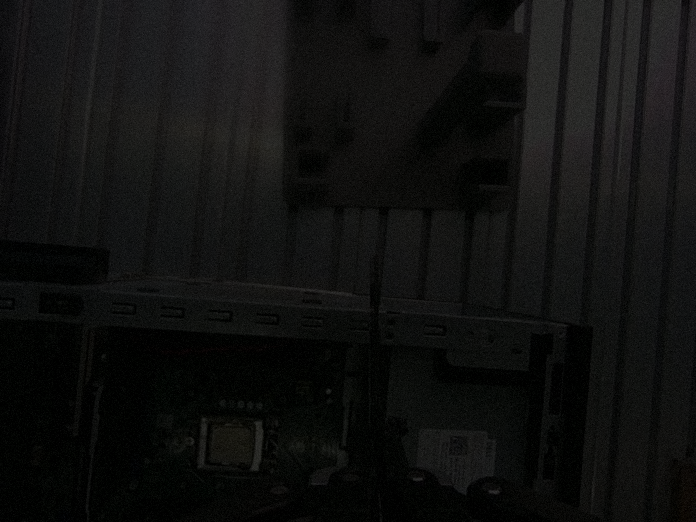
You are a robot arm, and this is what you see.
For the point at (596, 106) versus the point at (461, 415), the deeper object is the point at (596, 106).
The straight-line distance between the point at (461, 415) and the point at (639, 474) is 11.8 inches.
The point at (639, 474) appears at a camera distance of 15.8 inches.
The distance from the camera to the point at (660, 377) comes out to 15.8 inches.
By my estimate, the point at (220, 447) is 13.8 inches from the camera.
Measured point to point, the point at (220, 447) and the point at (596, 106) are 17.9 inches apart.
